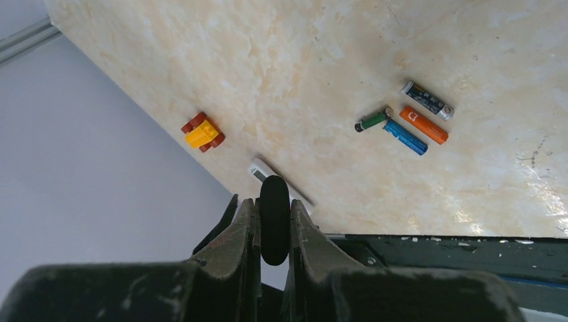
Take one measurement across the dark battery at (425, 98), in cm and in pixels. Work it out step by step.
Physical span ~ 4.2 cm
Edges: (405, 85), (452, 116)
Span in the image = sqrt((452 - 405)**2 + (116 - 85)**2) = 56 px
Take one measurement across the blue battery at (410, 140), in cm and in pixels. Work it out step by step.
Physical span ~ 4.3 cm
Edges: (386, 123), (425, 151)
Span in the image = sqrt((425 - 386)**2 + (151 - 123)**2) = 48 px
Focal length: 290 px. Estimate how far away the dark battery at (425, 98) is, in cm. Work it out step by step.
Distance from the camera = focal length * physical span / span in the image = 290 * 4.2 / 56 = 21.8 cm
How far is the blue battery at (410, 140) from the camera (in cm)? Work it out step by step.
Distance from the camera = focal length * physical span / span in the image = 290 * 4.3 / 48 = 26.0 cm
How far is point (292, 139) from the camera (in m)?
0.388
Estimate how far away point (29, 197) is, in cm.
60.1
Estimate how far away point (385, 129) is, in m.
0.266
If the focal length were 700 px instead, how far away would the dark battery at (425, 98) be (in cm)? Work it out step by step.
Distance from the camera = focal length * physical span / span in the image = 700 * 4.2 / 56 = 52.5 cm
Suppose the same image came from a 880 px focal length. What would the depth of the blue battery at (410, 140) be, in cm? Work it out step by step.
Distance from the camera = focal length * physical span / span in the image = 880 * 4.3 / 48 = 78.8 cm
